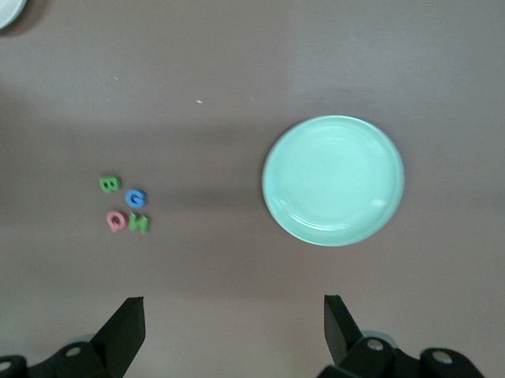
Operator: In the gripper frame, how far must I translate up or down so I'm aligned with the green plate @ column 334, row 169, in millimetres? Just the number. Positive means down.
Robot: -56
Operator: How far do I shift left or right to line up with the green plate, in millimetres? Just the number. Positive means left.
Robot: -134
Operator: Distance the end effector must still advance to come level with the green plate, in millimetres? Just the number.
Robot: 303
